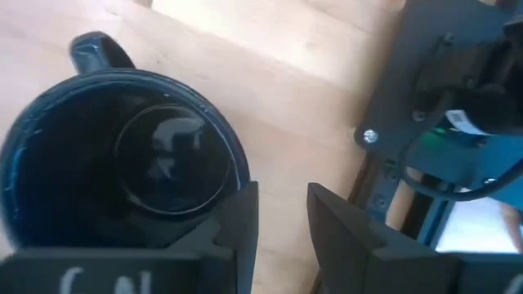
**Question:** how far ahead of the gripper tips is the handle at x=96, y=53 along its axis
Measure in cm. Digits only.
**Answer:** 3.1

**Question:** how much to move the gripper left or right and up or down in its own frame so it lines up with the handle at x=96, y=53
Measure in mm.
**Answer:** left 86 / up 54

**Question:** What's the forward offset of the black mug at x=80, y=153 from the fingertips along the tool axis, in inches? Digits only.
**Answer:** 1.2

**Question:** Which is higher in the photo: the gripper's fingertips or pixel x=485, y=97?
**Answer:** pixel x=485, y=97

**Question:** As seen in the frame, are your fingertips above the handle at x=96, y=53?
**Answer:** no

